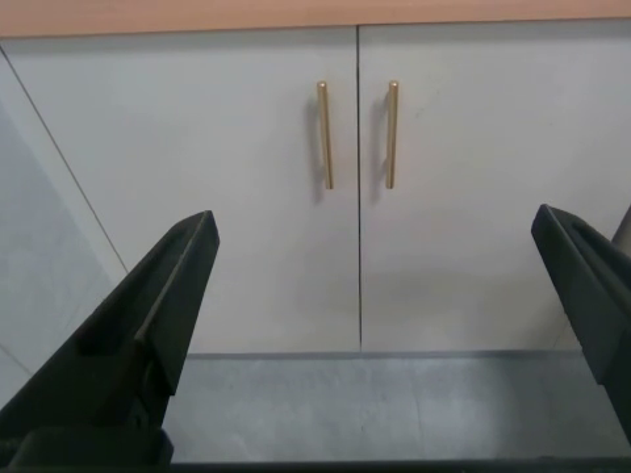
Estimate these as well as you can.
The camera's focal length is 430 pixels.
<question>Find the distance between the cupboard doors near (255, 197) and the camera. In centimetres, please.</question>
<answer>It's about 59.9 cm away.</answer>
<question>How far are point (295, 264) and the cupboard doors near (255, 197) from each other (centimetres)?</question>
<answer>roughly 14.7 cm</answer>
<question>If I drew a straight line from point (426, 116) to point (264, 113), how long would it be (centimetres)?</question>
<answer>roughly 19.3 cm</answer>
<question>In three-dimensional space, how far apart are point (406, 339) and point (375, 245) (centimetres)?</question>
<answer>I get 28.3 cm.</answer>
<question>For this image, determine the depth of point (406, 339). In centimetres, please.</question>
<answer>Its depth is about 84.3 cm.</answer>
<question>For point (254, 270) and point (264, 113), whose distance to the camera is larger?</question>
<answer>point (254, 270)</answer>
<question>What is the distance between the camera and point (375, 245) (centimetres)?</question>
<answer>Roughly 65.9 cm from the viewpoint.</answer>
